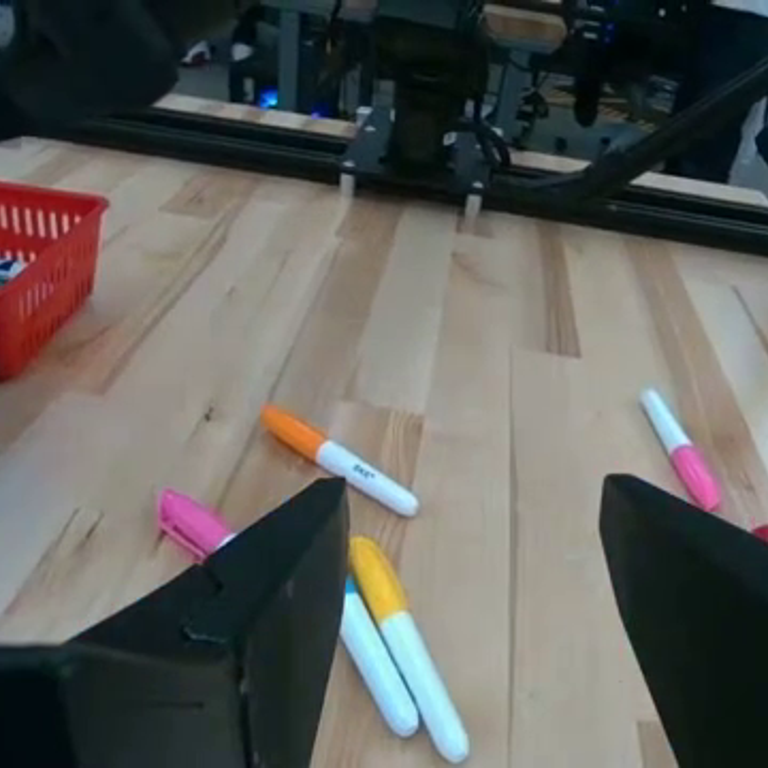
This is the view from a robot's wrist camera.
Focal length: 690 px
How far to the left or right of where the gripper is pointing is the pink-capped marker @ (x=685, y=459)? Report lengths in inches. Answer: About 4.7 inches right.
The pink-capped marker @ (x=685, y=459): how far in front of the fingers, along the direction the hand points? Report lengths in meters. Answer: Approximately 0.207 meters.
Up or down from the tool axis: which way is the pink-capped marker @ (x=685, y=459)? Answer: Go down.
